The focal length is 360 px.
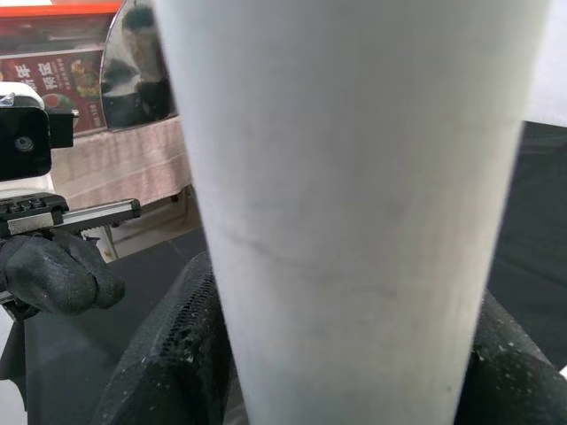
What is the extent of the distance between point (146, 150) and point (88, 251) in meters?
0.66

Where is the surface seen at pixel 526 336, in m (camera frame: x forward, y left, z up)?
(0.064, -0.044, -0.023)

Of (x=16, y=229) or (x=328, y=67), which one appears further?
(x=16, y=229)

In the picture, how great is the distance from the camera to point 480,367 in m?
0.06

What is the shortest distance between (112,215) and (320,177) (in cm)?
21.8

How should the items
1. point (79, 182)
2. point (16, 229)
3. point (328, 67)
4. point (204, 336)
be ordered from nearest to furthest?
point (328, 67), point (204, 336), point (16, 229), point (79, 182)

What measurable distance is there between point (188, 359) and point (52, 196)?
19.5cm

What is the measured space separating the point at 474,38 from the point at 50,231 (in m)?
0.22

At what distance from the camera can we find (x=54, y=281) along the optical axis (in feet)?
0.49

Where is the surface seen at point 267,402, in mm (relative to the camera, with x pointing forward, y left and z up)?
(61, 3, -33)

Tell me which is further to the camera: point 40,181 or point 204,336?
point 40,181

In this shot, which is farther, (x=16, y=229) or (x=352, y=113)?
(x=16, y=229)

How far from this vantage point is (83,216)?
22.1cm

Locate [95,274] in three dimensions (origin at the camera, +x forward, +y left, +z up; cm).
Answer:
(15.9, 8.3, -2.9)

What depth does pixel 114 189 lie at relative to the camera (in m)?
0.76

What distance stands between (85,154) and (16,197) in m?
0.58

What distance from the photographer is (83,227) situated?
0.22m

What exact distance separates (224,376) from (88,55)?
77.1 cm

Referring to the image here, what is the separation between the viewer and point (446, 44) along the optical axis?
0.136 ft

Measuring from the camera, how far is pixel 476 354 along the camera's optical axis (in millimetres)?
61

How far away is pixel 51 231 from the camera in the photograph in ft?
0.64

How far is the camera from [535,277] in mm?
334

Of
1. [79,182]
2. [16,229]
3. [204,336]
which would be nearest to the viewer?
[204,336]
